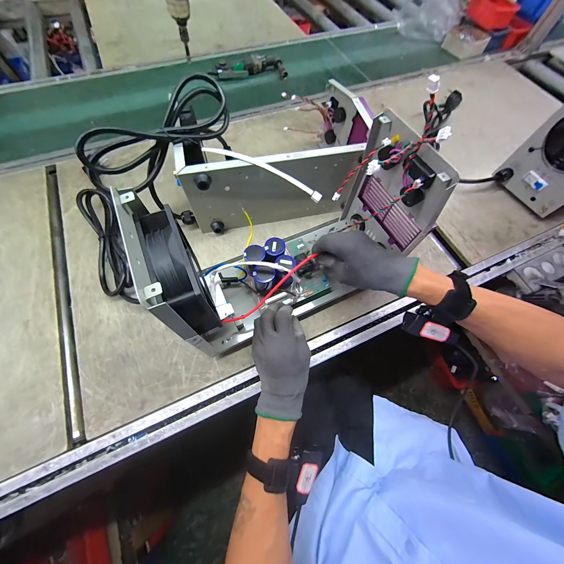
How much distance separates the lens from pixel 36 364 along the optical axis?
1.252 feet

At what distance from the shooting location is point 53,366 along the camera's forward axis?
37.9 centimetres

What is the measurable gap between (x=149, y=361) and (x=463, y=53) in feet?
4.420

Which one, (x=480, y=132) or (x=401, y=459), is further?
(x=480, y=132)

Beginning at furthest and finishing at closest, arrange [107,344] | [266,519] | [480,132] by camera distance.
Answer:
[480,132] → [107,344] → [266,519]

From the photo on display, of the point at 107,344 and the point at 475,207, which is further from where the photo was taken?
the point at 475,207

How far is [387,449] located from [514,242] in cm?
52.3

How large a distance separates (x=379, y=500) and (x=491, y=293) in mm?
309

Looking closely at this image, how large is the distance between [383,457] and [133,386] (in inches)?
16.74

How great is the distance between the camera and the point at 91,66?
0.754 meters

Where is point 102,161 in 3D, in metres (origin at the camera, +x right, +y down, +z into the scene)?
(-0.410, -0.276, 0.545)

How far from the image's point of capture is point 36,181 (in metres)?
0.525

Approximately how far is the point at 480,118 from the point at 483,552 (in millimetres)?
954

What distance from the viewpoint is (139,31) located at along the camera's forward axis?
0.866 m

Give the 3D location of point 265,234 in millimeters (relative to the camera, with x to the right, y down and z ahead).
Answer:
(-34, -100, 496)

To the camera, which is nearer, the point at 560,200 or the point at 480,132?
the point at 560,200

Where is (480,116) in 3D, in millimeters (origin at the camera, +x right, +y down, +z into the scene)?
(586, -488, 704)

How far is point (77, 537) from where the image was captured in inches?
21.01

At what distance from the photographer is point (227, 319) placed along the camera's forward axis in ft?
1.195

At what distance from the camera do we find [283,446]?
0.315 metres

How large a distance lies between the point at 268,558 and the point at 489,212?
2.495ft

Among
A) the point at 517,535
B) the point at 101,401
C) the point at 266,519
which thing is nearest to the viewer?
the point at 517,535

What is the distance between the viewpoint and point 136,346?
40.0 centimetres
